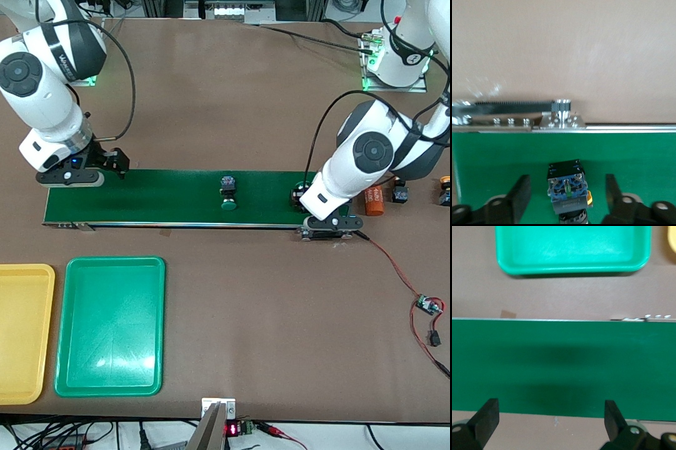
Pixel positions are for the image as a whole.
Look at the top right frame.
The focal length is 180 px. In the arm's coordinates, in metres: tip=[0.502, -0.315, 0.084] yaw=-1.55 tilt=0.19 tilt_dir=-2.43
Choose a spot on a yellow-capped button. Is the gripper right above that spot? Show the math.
Yellow-capped button: pixel (568, 191)
Going straight down, the gripper lands at: (567, 180)
Gap right in the image ≈ 0.000 m
Gap up in the image ≈ -0.009 m
Image right, in the arm's axes = (cos(yaw), sin(yaw)) = (cos(-1.55), sin(-1.55)) = (0.021, -1.000)
Image up, in the arm's axes = (-sin(yaw), cos(yaw)) = (1.000, 0.021)
Move = gap right * image right + gap up * image up = 0.000 * (0.021, -1.000) + (-0.009) * (1.000, 0.021) = (-0.009, 0.000) m
Goal = tip + move = (0.502, -0.315) + (-0.009, 0.000) = (0.493, -0.315) m
Length of the move = sqrt((-0.009)^2 + 0.000^2) = 0.009 m
Lined up (within 0.02 m)? 0.009 < 0.02, so yes
